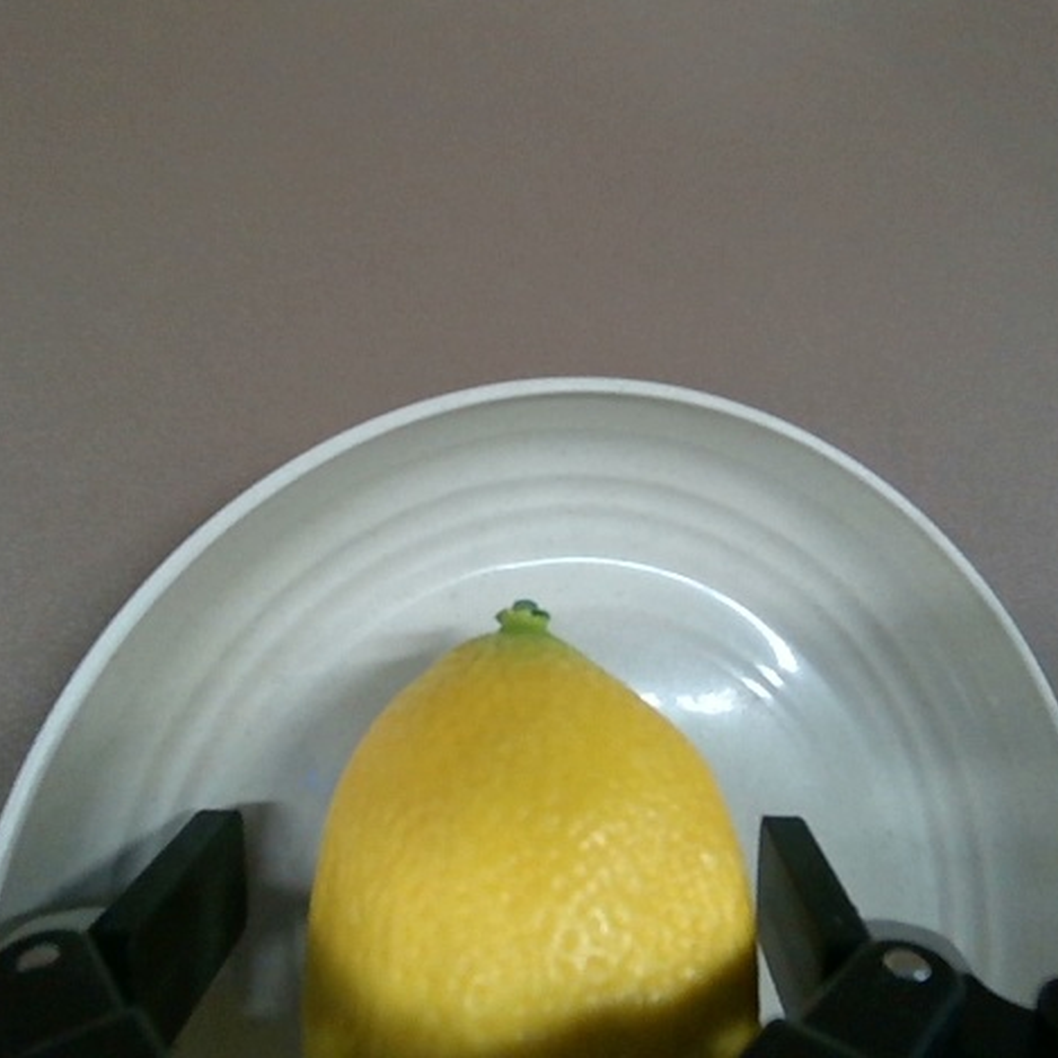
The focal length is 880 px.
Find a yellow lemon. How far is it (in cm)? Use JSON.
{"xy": [533, 856], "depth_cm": 10.2}
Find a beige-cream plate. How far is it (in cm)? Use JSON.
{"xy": [574, 427], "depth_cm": 16.2}
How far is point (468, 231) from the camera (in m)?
0.188
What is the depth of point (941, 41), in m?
0.242
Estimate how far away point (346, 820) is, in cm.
11.4
